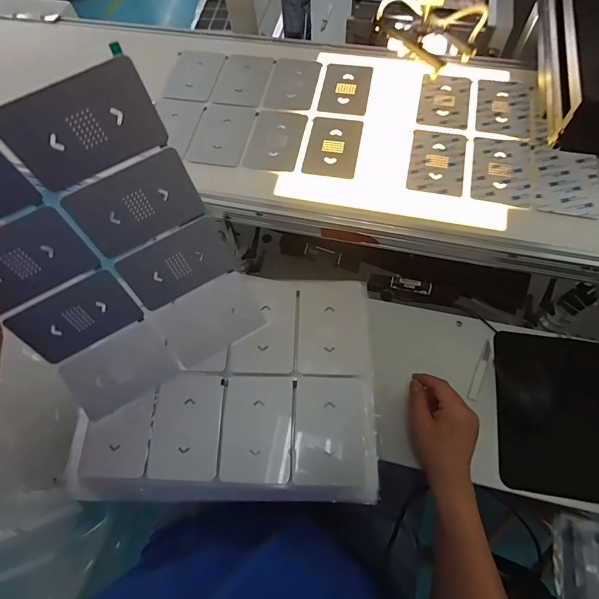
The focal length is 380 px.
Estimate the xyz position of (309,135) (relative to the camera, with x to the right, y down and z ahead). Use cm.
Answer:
(1.5, -23.9, 55.1)

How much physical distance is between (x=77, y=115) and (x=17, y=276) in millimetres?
167

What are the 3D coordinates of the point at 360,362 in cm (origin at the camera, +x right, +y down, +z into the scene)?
(7.5, 7.7, 46.4)

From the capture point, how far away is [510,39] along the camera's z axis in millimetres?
675

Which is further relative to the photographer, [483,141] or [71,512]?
[71,512]

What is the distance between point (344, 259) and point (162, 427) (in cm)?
37.5

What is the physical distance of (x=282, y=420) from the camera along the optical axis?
43.7cm

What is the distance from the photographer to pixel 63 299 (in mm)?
396

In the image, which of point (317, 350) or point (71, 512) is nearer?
point (317, 350)

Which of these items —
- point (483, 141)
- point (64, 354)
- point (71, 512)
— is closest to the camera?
point (64, 354)

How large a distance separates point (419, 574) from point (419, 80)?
73.5 centimetres

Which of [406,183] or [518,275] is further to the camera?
[518,275]

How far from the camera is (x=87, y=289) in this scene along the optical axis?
1.323 ft

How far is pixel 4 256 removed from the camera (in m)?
0.347

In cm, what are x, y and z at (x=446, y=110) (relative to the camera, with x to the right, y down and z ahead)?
(21.5, -27.7, 55.6)

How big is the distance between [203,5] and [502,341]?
4.871 ft

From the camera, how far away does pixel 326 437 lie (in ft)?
1.401

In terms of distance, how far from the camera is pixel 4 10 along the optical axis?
749 mm

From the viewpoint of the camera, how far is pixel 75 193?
0.342 metres

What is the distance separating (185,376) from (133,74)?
0.317m

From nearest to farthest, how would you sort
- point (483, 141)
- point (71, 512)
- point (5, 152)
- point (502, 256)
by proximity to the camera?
point (5, 152) → point (502, 256) → point (483, 141) → point (71, 512)

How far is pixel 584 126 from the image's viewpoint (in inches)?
15.38

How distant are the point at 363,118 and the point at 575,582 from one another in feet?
2.163
